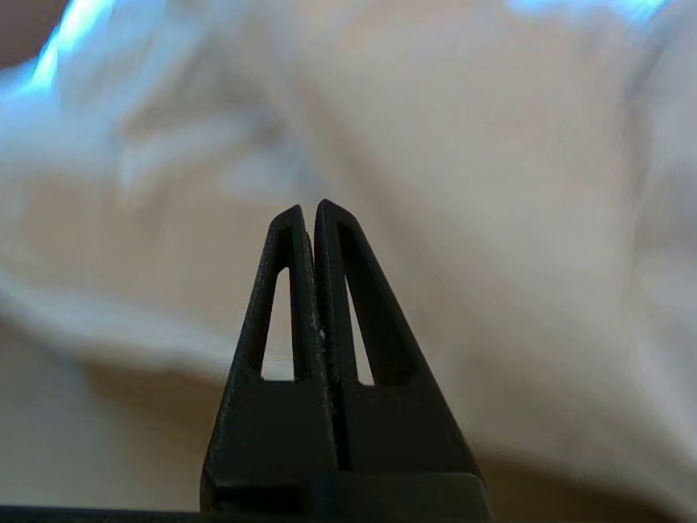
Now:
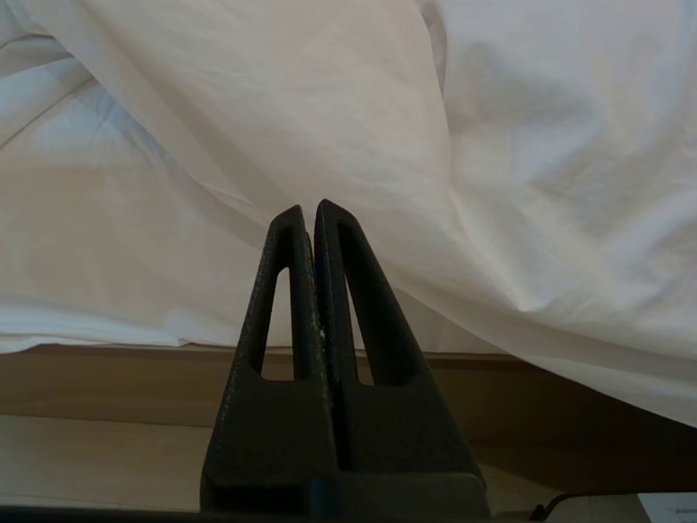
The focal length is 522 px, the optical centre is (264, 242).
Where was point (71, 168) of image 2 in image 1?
[245, 207]
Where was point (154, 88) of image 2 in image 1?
[342, 155]
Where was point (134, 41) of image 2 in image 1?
[334, 112]
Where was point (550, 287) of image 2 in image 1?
out of view
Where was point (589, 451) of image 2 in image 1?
out of view
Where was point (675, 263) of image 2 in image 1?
out of view
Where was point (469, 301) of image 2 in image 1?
[626, 425]
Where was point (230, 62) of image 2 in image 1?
[419, 144]
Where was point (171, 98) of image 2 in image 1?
[356, 166]
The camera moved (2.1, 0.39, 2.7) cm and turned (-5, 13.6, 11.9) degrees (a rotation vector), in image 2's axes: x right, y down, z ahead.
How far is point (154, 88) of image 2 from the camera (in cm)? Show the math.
Match in image 1: (342, 155)
Lens distortion: small
Corrected for the turn = (342, 155) rotated by (5, -13.6, -11.9) degrees = (194, 106)
Disparity in x = 194 − 154 = 40 px
Pixels from centre = 194 − 264 = -70 px
Depth = (focal length × move right − pixels from centre × move ahead) / disparity = (522 × 2.1 − (-70) × 2.7) / 40 = (1096.2 − (-189)) / 40 = 1285.2 / 40 = 32.1 cm
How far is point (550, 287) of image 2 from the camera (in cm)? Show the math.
Match in image 1: out of view, so can't triangulate
Depth by eye ≈ 29.1 cm
